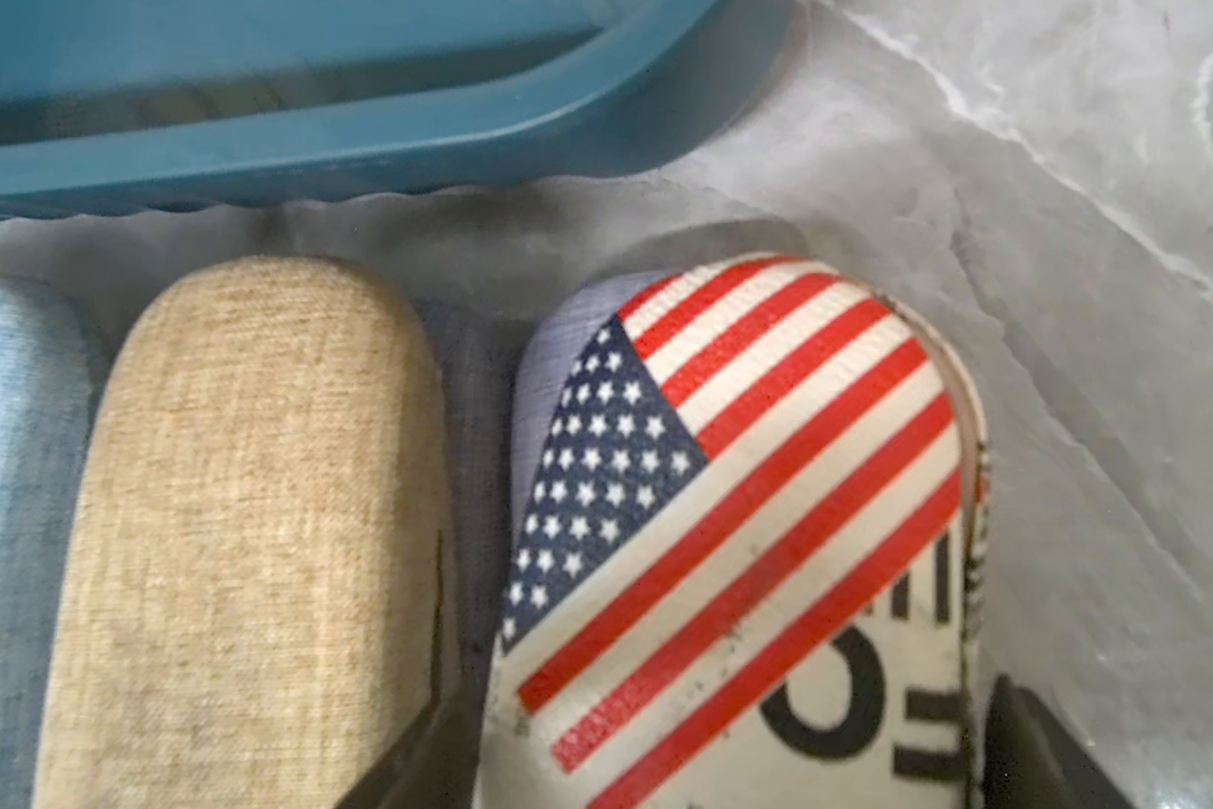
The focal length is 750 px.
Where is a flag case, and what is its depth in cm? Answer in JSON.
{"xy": [744, 461], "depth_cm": 8.8}
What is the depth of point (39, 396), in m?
0.123
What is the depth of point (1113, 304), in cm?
15.0
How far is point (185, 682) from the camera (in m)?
0.107
